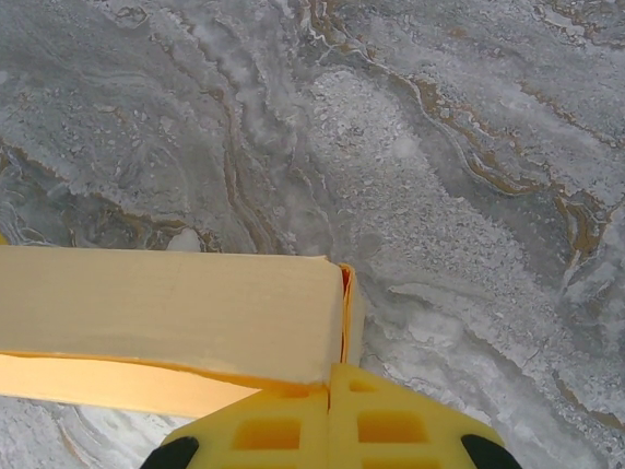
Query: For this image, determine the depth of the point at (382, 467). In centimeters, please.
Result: Around 5.9cm
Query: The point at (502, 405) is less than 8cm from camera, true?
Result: No
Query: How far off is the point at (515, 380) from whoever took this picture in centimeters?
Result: Around 18.9cm
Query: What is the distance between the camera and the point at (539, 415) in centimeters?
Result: Around 18.4cm
